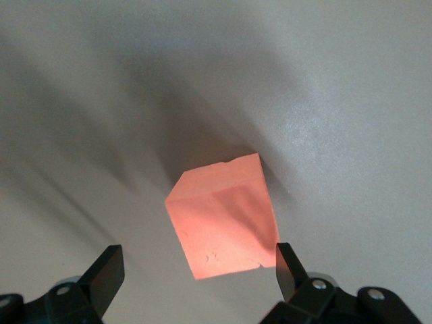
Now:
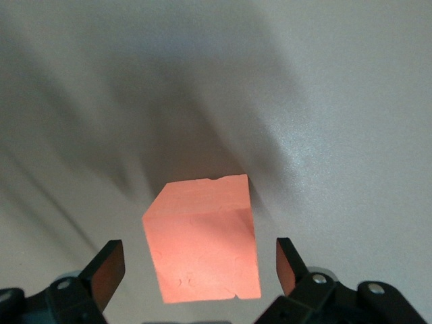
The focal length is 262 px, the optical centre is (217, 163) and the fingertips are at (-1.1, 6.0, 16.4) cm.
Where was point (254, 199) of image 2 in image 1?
[268, 175]
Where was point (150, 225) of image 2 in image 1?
[173, 208]
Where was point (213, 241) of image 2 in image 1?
[232, 213]
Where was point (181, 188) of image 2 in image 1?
[197, 173]
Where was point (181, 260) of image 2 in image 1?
[205, 237]
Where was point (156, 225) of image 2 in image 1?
[178, 207]
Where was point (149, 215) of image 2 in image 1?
[171, 199]
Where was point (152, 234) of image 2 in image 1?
[175, 216]
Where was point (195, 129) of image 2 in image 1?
[204, 119]
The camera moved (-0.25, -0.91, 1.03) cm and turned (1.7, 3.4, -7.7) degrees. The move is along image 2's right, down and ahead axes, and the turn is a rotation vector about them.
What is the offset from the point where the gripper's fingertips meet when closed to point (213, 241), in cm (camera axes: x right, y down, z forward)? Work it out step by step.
In image 1: (232, 213)
Lens distortion: small
Corrected for the turn = (232, 213) rotated by (-1.7, -3.4, 7.7) degrees = (209, 222)
Shift in y = 222 - 241 = -19 px
Pixels from centre = 222 - 163 = 59 px
Depth = (focal length * move down - pixels from centre * move ahead) / shift = (262 * (-0.91) - 59 * 1.03) / (-19) = (-238.42 - 60.77) / (-19) = -299.19 / (-19) = 15.7 cm
Right of the camera = (x - centre x) * depth / focal length = (213 - 217) * 15.7 / 262 = -0.2 cm
Down from the camera = (y - centre y) * depth / focal length = (241 - 163) * 15.7 / 262 = 4.7 cm
From the fingertips = (right, down, depth) - fingertips = (-0.2, 4.7, 15.7) - (-1.1, 6.0, 16.4) = (0.9, -1.3, -0.7) cm
Between the fingers? maybe
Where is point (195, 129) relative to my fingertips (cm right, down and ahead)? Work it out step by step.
In image 1: (204, 119)
Lens distortion: small
Corrected for the turn = (204, 119) rotated by (-1.7, -3.4, 7.7) degrees = (194, 124)
Shift in y = 124 - 129 = -5 px, too small to triangulate
Depth by eye ≈ 19.7 cm
Right of the camera = (x - centre x) * depth / focal length = (195 - 217) * 19.7 / 262 = -1.7 cm
Down from the camera = (y - centre y) * depth / focal length = (129 - 163) * 19.7 / 262 = -2.6 cm
From the fingertips = (right, down, depth) - fingertips = (-1.7, -2.6, 19.7) - (-1.1, 6.0, 16.4) = (-0.6, -8.6, 3.3) cm
Between the fingers? no
